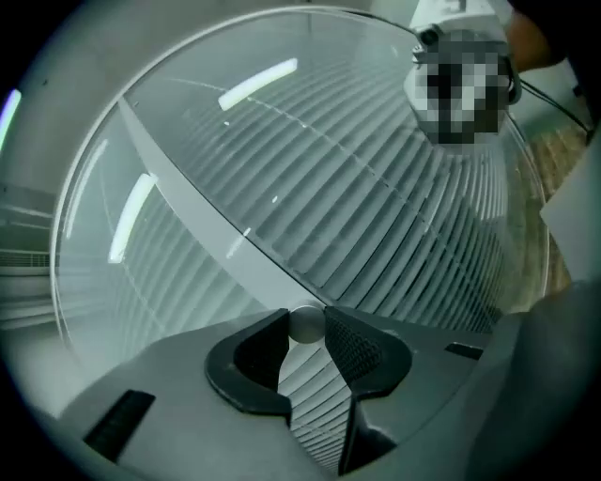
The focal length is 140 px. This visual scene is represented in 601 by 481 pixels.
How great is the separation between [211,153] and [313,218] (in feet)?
0.576

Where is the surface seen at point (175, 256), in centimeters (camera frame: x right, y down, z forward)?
(-16.1, 2.1, 14.3)

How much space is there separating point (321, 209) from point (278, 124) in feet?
0.486

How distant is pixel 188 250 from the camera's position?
0.473 ft

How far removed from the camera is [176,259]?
0.143 meters

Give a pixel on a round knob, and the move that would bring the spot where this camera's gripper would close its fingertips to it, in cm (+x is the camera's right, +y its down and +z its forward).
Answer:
(304, 324), offset (-0.6, 0.9, -1.3)

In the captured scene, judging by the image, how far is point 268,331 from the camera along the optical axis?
74mm

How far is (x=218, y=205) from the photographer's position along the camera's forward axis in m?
0.154

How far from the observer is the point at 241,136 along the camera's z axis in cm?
17.0

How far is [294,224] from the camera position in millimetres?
152

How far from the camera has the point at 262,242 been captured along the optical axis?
148 millimetres

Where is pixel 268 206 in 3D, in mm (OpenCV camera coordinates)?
(-39, -39, 155)

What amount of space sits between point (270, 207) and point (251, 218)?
2.5 centimetres

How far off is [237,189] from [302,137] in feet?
0.367

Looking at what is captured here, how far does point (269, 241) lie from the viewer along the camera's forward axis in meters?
0.149
